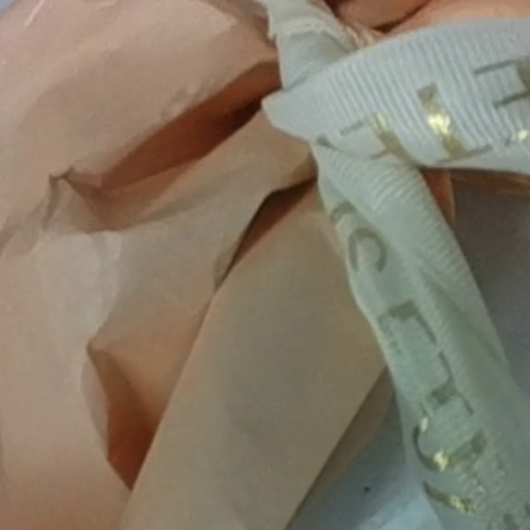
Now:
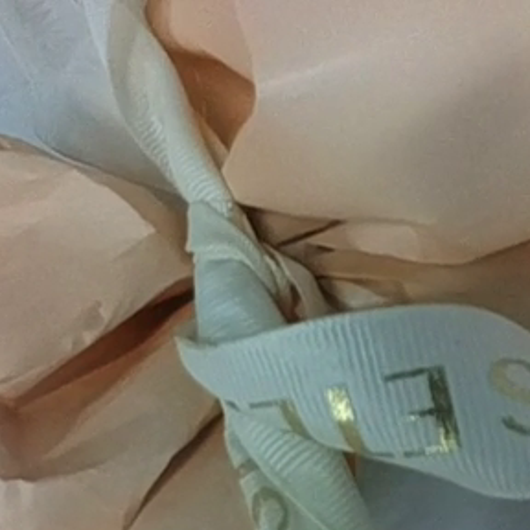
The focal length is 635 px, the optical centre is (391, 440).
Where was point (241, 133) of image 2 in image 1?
out of view
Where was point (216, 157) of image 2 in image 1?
out of view
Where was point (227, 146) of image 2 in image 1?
out of view
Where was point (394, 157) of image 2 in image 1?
out of view
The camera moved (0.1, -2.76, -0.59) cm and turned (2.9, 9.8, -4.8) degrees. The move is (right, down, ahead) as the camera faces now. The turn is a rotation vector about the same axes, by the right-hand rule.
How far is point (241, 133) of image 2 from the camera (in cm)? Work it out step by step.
Same point in image 1: out of view, so can't triangulate
Depth by eye ≈ 6.7 cm
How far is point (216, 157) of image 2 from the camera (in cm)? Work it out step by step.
Same point in image 1: out of view, so can't triangulate
Depth by eye ≈ 7.8 cm
